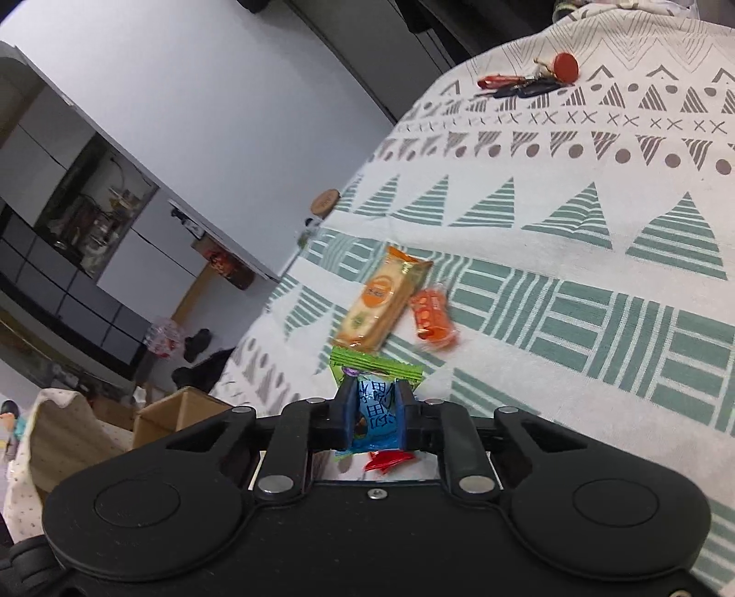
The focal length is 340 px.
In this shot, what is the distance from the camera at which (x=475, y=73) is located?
0.425m

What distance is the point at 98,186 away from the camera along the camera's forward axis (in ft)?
6.231

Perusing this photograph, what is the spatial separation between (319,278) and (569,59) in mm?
404

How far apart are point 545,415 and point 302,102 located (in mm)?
1417

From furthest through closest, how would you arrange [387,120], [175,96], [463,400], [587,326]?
[387,120], [175,96], [463,400], [587,326]

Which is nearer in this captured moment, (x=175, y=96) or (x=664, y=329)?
(x=664, y=329)

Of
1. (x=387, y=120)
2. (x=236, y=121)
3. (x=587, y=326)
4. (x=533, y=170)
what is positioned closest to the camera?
(x=587, y=326)

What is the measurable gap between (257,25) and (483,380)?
1.484m

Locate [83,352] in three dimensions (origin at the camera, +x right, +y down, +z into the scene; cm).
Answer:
(-248.7, 42.8, 208.9)

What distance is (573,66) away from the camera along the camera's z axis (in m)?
0.279

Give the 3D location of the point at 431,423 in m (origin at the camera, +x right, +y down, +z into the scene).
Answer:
(0.016, 0.035, 0.093)

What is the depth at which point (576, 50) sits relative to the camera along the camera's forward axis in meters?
0.298

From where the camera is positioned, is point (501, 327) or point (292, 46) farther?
point (292, 46)

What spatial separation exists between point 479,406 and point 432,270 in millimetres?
126

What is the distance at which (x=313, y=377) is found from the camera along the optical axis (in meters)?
0.304

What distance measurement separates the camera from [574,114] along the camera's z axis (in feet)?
0.845

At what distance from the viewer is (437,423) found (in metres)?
0.091

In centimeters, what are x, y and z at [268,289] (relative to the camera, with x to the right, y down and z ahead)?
(-49.4, -5.5, 152.2)

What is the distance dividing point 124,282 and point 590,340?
8.271 ft

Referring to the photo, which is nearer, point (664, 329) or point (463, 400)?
point (664, 329)

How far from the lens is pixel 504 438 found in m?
0.078

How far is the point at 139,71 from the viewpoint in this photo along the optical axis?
786 mm

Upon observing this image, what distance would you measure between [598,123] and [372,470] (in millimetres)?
344
